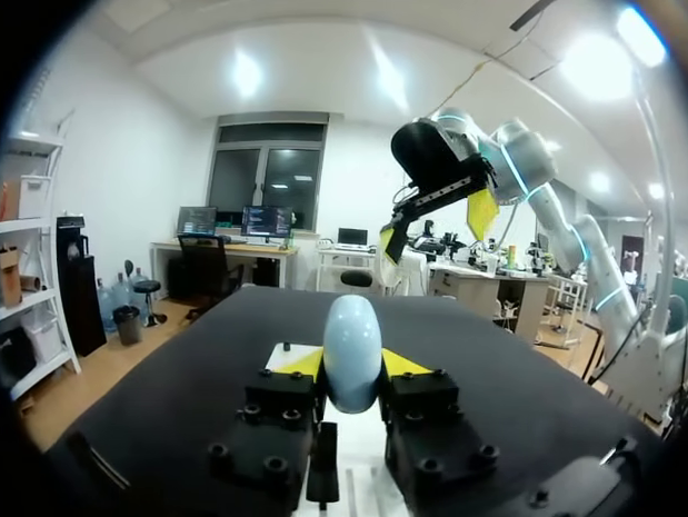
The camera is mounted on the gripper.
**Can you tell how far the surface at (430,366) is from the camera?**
30 centimeters, roughly.

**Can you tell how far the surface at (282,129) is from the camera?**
276 centimeters, roughly.

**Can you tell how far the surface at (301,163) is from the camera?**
283 centimeters, roughly.

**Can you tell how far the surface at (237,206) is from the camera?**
285 centimeters, roughly.

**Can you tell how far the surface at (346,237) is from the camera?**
261 centimeters, roughly.

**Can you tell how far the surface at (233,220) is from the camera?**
283 centimeters, roughly.

